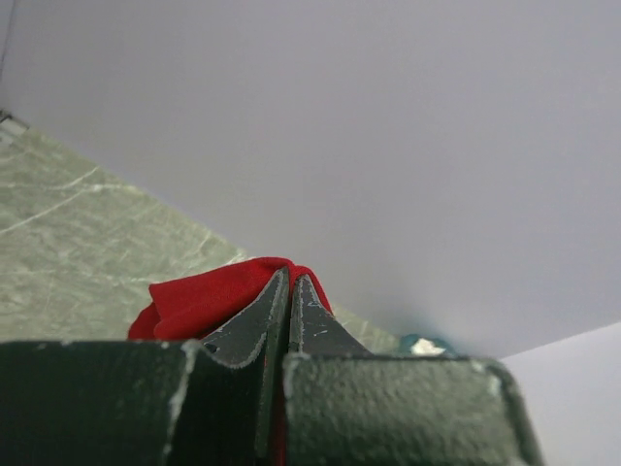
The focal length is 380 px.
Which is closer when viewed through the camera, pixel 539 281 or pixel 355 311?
pixel 539 281

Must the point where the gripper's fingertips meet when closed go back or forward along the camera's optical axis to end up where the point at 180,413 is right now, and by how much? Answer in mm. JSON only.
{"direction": "back", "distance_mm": 115}

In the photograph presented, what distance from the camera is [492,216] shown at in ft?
2.142

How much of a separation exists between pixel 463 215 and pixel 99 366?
0.688 meters

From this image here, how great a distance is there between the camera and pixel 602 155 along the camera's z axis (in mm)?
549

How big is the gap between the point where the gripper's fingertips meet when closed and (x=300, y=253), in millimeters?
630

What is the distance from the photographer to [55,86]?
57.3cm

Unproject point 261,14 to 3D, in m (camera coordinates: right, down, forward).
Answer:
(-0.059, -0.275, 0.469)

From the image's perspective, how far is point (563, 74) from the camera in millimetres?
479

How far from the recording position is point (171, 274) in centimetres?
65.3

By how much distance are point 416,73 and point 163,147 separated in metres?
0.412

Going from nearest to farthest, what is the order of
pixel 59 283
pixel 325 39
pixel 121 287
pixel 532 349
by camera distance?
pixel 325 39 < pixel 59 283 < pixel 121 287 < pixel 532 349

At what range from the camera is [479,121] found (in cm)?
53.5

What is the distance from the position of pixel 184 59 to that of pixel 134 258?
322mm

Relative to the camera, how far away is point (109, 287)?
0.575 m

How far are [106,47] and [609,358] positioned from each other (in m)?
1.094

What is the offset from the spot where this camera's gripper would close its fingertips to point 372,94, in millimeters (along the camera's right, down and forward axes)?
(93, -213, 376)

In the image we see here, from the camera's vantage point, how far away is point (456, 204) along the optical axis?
64.3 cm

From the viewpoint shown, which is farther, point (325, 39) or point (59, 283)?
point (59, 283)

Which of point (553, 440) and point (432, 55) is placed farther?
point (553, 440)

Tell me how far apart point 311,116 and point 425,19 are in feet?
0.628

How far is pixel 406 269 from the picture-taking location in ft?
2.548

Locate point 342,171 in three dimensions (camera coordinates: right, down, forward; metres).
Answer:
(0.054, -0.105, 0.623)

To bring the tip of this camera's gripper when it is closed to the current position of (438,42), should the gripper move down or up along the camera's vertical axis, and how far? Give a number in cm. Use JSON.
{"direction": "up", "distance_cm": 25.8}

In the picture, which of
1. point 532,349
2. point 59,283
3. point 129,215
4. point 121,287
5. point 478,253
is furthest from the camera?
point 532,349

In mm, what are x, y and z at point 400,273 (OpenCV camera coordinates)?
(189, 78, 787)

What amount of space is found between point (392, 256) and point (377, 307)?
17.8cm
